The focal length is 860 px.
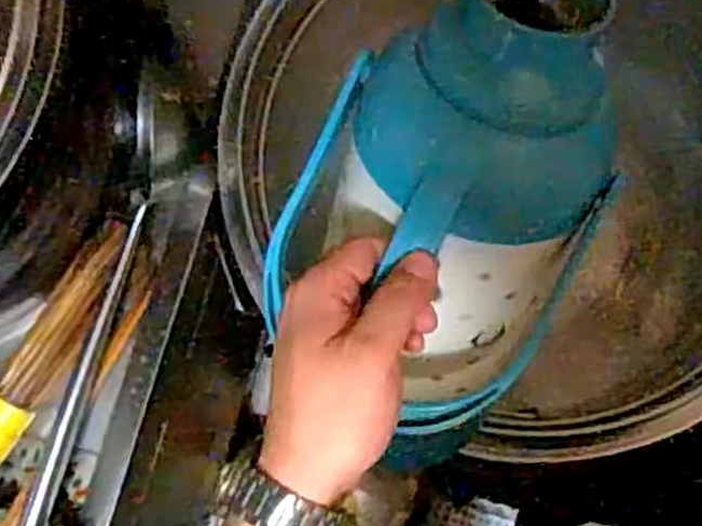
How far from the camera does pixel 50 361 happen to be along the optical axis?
840 millimetres

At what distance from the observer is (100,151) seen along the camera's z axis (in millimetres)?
872

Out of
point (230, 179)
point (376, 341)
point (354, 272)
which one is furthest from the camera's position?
point (230, 179)

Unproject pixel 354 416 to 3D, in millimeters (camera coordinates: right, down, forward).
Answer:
(2, 69, 393)

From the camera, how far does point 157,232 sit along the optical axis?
0.848 metres

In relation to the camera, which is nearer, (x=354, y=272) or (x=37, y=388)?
(x=354, y=272)

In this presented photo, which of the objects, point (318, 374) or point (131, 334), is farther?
point (131, 334)

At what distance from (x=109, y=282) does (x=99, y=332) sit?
1.86 inches

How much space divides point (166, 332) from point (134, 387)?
0.194 ft

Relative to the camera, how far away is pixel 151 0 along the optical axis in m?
0.912

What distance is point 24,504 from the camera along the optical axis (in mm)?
798

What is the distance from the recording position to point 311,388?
393 mm

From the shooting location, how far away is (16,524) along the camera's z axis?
797 millimetres

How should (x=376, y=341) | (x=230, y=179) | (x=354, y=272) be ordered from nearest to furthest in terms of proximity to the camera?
(x=376, y=341), (x=354, y=272), (x=230, y=179)

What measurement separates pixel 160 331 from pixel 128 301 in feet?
0.137

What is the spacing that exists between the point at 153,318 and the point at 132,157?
0.165 meters

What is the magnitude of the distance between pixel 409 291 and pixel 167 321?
48.9 cm

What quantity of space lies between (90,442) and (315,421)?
49.4cm

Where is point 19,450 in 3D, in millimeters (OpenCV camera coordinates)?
(-318, 180, 867)

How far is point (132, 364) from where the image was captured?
2.760 feet

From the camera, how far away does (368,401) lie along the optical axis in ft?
1.289

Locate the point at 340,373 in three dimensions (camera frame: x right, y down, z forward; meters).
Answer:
(-0.004, 0.050, 0.391)

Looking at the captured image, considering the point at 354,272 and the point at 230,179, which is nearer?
the point at 354,272
